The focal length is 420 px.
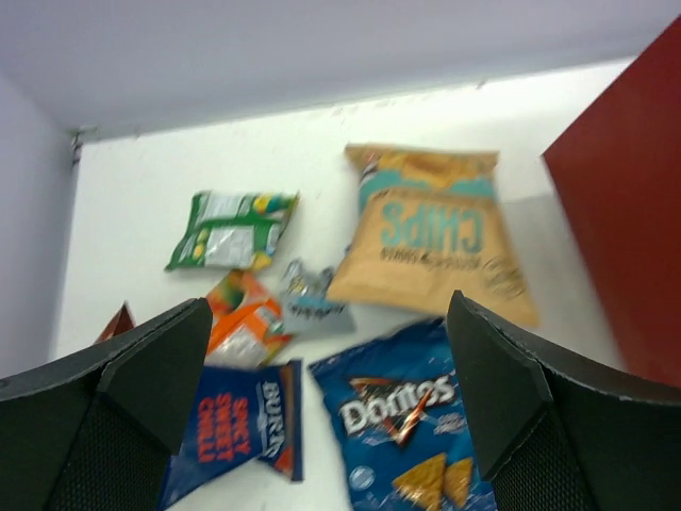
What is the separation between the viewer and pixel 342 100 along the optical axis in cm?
67.5

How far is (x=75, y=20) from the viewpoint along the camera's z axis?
529mm

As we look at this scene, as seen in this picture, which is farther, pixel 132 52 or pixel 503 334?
pixel 132 52

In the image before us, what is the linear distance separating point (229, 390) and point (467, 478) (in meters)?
0.26

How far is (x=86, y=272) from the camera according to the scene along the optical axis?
22.84 inches

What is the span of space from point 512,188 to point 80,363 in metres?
0.60

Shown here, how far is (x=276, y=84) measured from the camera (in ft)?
2.18

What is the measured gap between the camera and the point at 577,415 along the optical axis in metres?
0.07

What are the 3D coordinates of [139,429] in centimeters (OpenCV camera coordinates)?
(-5.0, 4.1, 10.0)

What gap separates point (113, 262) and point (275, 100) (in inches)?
13.90

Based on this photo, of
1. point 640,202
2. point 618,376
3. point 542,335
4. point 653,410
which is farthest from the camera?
point 542,335

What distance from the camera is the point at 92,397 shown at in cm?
8.3

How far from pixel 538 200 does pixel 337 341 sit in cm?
34.4

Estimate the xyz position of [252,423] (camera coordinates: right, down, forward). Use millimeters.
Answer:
(-95, 165, 415)

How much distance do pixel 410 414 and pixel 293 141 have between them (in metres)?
0.43

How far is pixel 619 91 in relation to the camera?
0.37 metres

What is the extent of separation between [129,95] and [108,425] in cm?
69.2

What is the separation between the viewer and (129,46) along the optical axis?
56.9cm

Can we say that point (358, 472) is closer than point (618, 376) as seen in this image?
No

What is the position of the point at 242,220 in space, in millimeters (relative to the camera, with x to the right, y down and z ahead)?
(-138, -50, 544)

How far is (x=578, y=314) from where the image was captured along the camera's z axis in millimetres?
518

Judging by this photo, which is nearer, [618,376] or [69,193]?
[618,376]

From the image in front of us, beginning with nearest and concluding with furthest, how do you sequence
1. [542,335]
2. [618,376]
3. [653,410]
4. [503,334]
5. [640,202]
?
[653,410], [618,376], [503,334], [640,202], [542,335]
